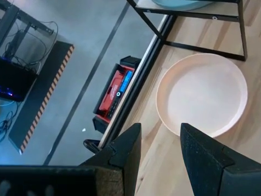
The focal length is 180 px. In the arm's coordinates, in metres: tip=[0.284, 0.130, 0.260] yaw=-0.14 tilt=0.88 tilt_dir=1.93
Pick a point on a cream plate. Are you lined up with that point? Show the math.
Cream plate: pixel (203, 94)
Going straight down, the gripper lands at: (226, 159)
Gap right in the picture ~ -0.022 m
Gap up in the picture ~ 0.133 m
Picture right, in the arm's axes = (cos(yaw), sin(yaw)) = (cos(-0.14), sin(-0.14)) = (0.990, -0.140)
Picture up, in the arm's axes = (-sin(yaw), cos(yaw)) = (0.140, 0.990)
Move = gap right * picture right + gap up * picture up = -0.022 * (0.990, -0.140) + 0.133 * (0.140, 0.990) = (-0.003, 0.135) m
New position = tip + move = (0.284, 0.130) + (-0.003, 0.135) = (0.281, 0.265) m
Distance to move = sqrt((-0.003)**2 + 0.135**2) = 0.135 m
Lined up (within 0.02 m)? 0.135 >= 0.02, so no
